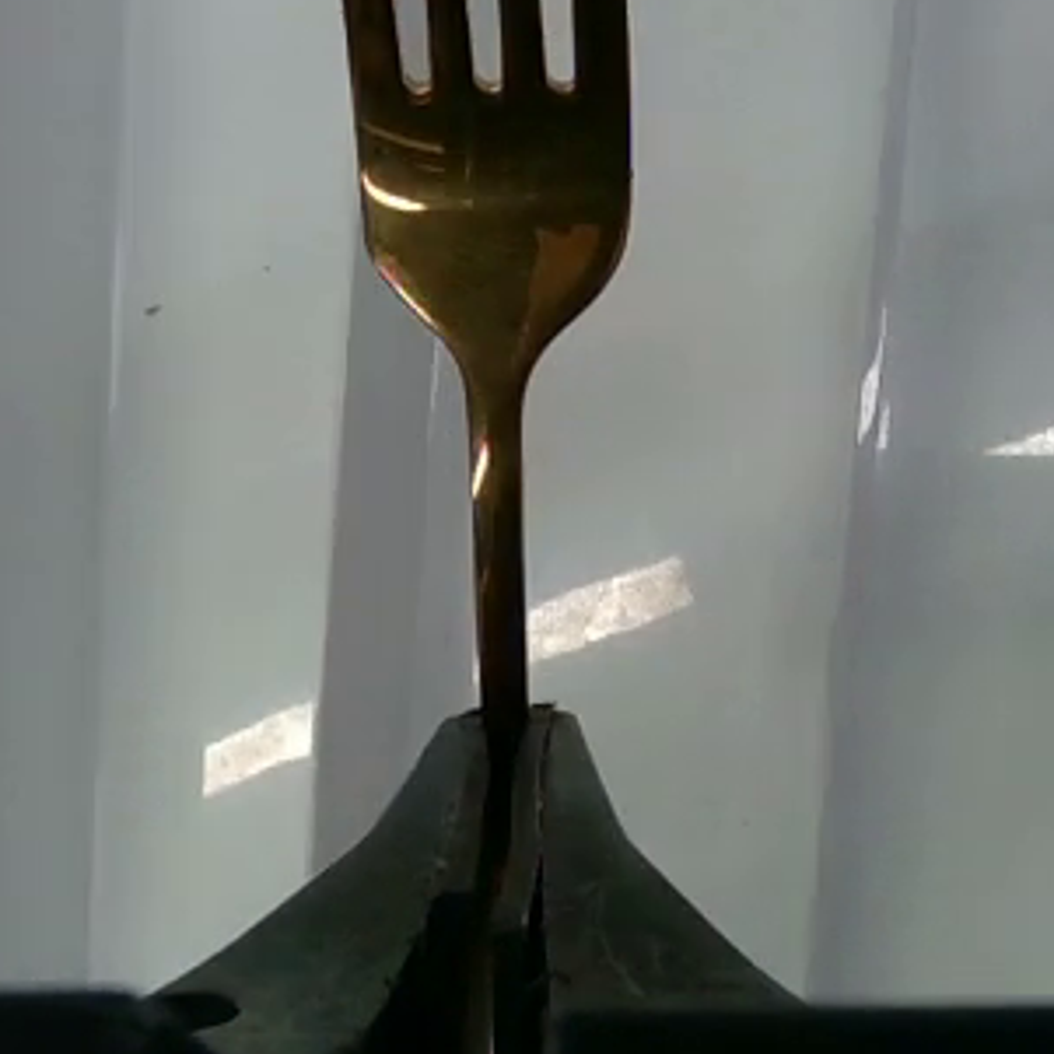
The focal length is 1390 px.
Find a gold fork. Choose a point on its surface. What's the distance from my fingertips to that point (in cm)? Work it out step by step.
Where the fingertips would meet: pixel (515, 749), depth ≈ 14.9 cm
Gold fork: pixel (498, 190), depth ≈ 12.2 cm
Ahead = object depth - fingertip depth = 12.2 - 14.9 = -2.7 cm
Right of the fingertips ≈ 0.0 cm
Down from the fingertips ≈ -5.3 cm
Distance = √(ahead² + right² + down²) = √((-2.7)² + 0.0² + (-5.3)²) = 5.9 cm
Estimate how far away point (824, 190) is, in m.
0.232
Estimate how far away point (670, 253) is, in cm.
24.0
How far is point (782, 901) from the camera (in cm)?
23.9
